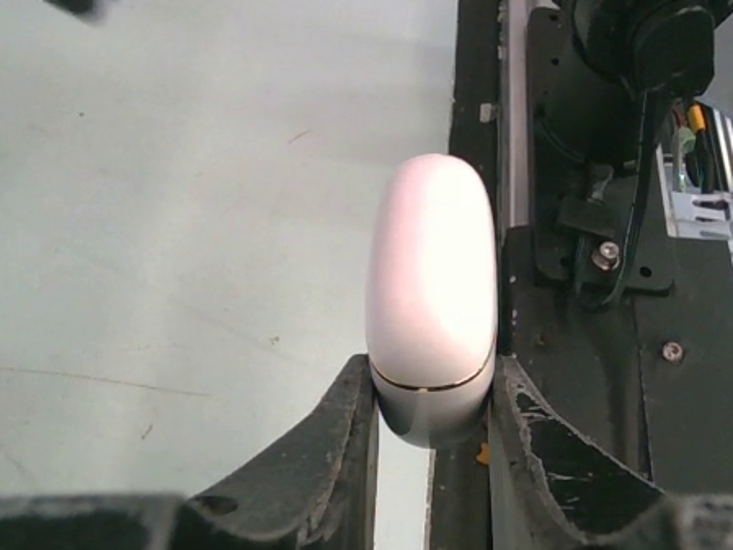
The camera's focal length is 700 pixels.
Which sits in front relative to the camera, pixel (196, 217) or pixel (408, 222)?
pixel (408, 222)
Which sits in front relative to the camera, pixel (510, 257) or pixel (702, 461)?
pixel (702, 461)
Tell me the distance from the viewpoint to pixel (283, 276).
13.1 inches
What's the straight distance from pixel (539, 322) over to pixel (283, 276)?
4.8 inches
